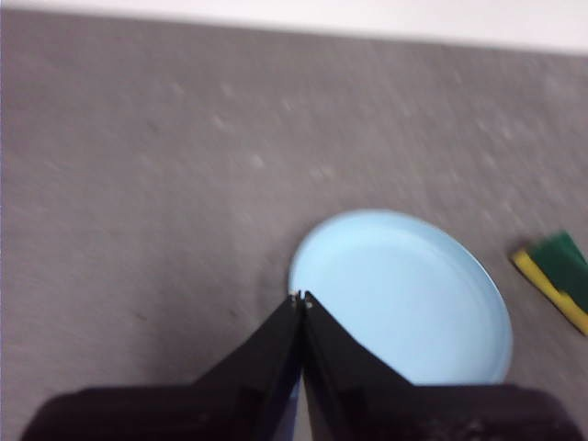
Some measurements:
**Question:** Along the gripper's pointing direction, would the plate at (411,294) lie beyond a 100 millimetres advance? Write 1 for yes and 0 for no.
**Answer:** 1

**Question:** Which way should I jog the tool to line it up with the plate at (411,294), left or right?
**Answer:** My answer: right.

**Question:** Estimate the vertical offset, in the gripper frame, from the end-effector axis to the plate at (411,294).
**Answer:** You'd move 136 millimetres down.

